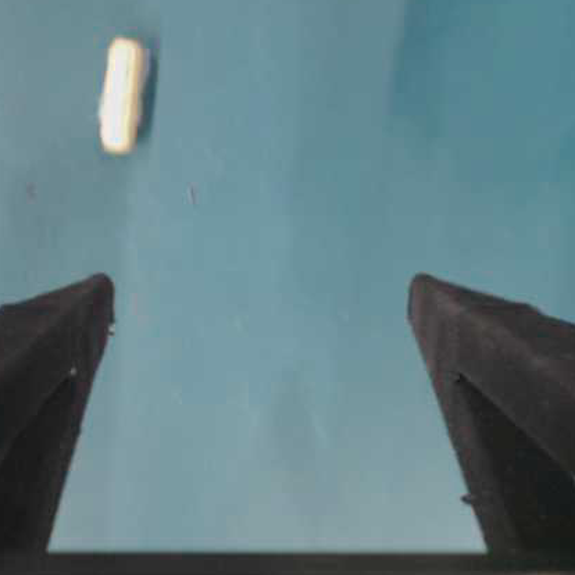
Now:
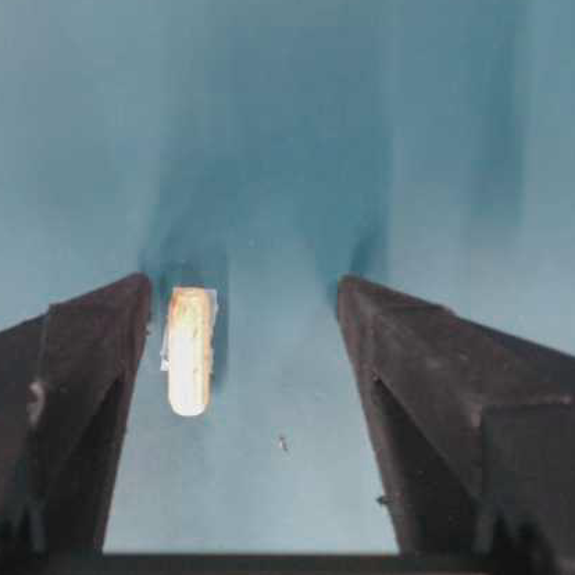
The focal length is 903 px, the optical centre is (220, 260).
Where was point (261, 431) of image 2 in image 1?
[166, 183]
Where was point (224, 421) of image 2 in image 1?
[136, 171]
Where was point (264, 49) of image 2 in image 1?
out of view
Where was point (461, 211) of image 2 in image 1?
[337, 10]
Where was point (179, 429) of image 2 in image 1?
[99, 175]
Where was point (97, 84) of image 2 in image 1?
out of view
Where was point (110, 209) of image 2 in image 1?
out of view
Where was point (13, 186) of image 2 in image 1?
out of view
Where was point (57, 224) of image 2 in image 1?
out of view
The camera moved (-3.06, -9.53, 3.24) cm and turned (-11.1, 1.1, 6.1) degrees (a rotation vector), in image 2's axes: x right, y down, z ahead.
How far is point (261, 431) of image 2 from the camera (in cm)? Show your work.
In image 1: (166, 183)
Lens distortion: small
Corrected for the turn = (166, 183) rotated by (11.1, -1.1, -6.1) degrees = (129, 9)
Parallax in y = 9 - 431 = -422 px
Pixels from centre = 9 - 260 = -251 px
Depth = (focal length * move down - pixels from centre * move ahead) / parallax = (903 * (-9.53) - (-251) * 3.24) / (-422) = (-8605.59 - (-813.24)) / (-422) = -7792.35 / (-422) = 18.5 cm
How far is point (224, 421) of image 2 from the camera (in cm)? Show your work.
In image 1: (136, 171)
Lens distortion: small
Corrected for the turn = (136, 171) rotated by (11.1, -1.1, -6.1) degrees = (96, 0)
Parallax in y = 0 - 421 = -421 px
Pixels from centre = 0 - 260 = -260 px
Depth = (focal length * move down - pixels from centre * move ahead) / parallax = (903 * (-9.53) - (-260) * 3.24) / (-421) = (-8605.59 - (-842.4)) / (-421) = -7763.19 / (-421) = 18.4 cm
